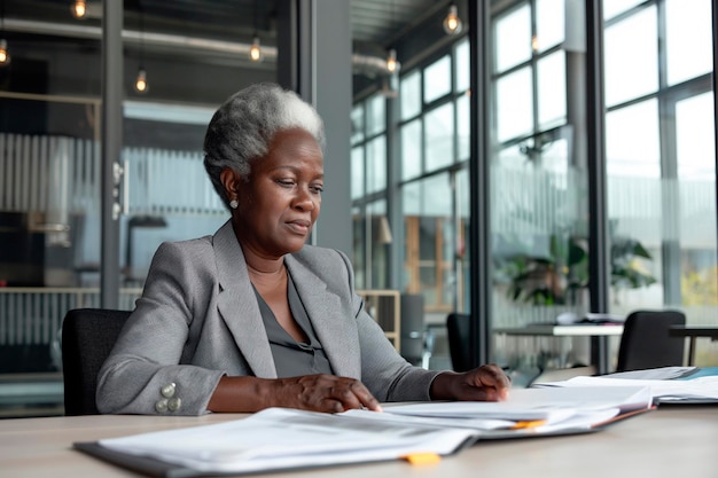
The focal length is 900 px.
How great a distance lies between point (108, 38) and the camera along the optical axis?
5.19 meters

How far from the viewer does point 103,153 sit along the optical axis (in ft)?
17.0

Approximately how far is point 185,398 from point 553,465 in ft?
2.50

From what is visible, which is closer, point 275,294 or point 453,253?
point 275,294

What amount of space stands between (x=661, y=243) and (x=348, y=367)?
3367 millimetres

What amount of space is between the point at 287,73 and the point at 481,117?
1.33 metres

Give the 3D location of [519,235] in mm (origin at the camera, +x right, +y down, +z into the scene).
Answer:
(1040, -22, 5832)

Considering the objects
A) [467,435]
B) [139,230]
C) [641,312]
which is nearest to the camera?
[467,435]

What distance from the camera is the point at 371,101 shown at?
6.60 metres

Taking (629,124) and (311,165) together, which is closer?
(311,165)

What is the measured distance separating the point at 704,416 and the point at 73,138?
4904mm

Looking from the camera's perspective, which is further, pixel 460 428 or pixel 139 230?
pixel 139 230

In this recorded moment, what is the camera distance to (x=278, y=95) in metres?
2.08

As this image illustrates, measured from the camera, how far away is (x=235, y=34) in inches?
237

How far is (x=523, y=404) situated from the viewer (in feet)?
3.79

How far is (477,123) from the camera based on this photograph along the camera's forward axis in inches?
234

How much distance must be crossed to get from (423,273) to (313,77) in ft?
5.59

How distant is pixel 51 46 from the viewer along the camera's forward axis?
18.2 ft

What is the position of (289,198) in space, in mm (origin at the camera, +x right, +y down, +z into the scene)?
(-159, -92, 2055)

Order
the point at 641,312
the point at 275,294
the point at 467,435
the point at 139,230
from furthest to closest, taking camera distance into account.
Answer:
the point at 139,230 > the point at 641,312 > the point at 275,294 > the point at 467,435

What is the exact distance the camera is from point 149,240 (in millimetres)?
5750

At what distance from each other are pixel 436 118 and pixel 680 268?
91.3 inches

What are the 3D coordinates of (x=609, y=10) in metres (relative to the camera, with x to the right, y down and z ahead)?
(1.45, -1.32, 5.19)
